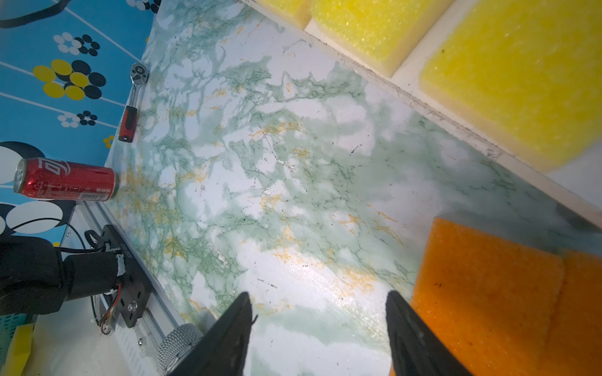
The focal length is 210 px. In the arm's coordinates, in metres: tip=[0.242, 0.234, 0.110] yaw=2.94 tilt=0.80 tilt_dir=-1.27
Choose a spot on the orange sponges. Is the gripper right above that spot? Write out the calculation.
Orange sponges: pixel (488, 293)
Spot straight below the gripper: (367, 267)
Offset right in the image ≈ 0.079 m
Offset up in the image ≈ -0.007 m
Image right, in the arm's axes = (cos(yaw), sin(yaw)) = (cos(2.94), sin(2.94)) = (-0.980, 0.200)
Image up, in the arm's axes = (-sin(yaw), cos(yaw)) = (-0.200, -0.980)
Move = offset right * image right + offset up * image up = 0.079 * (-0.980, 0.200) + (-0.007) * (-0.200, -0.980) = (-0.076, 0.023) m
New position = tip + move = (0.242, 0.234) + (-0.076, 0.023) = (0.166, 0.257) m
Distance to move = sqrt((-0.076)^2 + 0.023^2) = 0.079 m
Lined up (within 0.02 m)? 0.079 >= 0.02, so no
